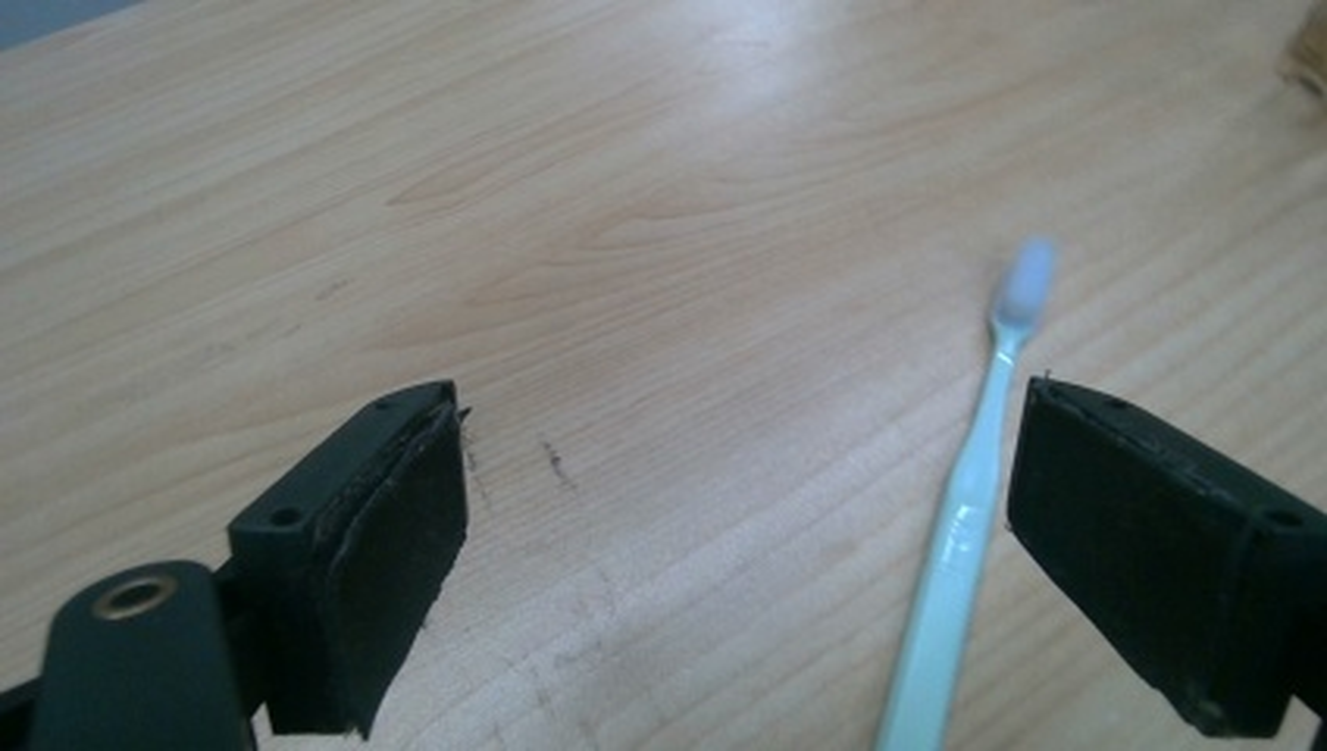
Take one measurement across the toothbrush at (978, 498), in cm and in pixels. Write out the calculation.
Real size ≈ 1.2 cm
Endpoints: (948, 491), (996, 503)
Size in pixels = √((996 - 948)² + (503 - 491)²) = 49 px
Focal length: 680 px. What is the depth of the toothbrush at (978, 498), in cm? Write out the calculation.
Depth = focal length × real size / size in pixels = 680 × 1.2 / 49 = 16.7 cm
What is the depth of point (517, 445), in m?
0.193
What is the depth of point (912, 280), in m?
0.212
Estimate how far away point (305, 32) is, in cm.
29.4
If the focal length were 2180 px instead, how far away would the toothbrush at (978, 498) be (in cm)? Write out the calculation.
Depth = focal length × real size / size in pixels = 2180 × 1.2 / 49 = 53.4 cm
